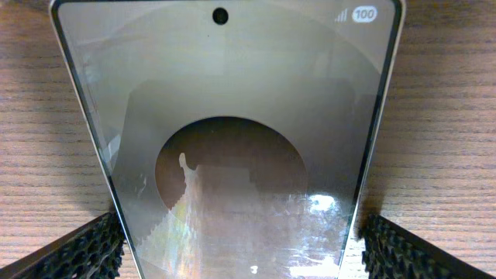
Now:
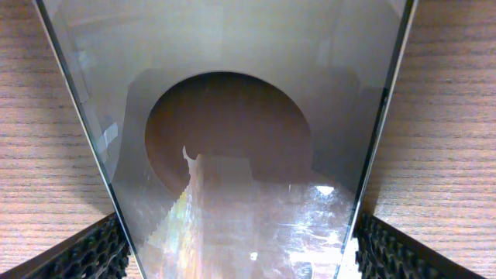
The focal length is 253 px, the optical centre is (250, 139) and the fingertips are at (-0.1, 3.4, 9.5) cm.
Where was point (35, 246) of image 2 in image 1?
[24, 248]
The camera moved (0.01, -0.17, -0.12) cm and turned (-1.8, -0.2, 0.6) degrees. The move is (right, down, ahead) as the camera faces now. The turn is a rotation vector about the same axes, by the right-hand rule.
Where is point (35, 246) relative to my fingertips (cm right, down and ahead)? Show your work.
In image 1: (24, 248)
Lens distortion: small
With the camera's turn undone = (24, 248) rotated by (1.8, 0.2, -0.6) degrees = (30, 241)
Shift in x = 30 - 35 = -5 px, too small to triangulate
Depth ~ 10.4 cm
Right of the camera ~ -9.0 cm
Down from the camera ~ 4.5 cm
From the fingertips = (right, down, depth) - fingertips = (-9.0, 4.5, 10.4) - (-0.1, 3.4, 9.5) = (-8.9, 1.1, 0.9) cm
If I closed now, would that point be between the fingertips? no
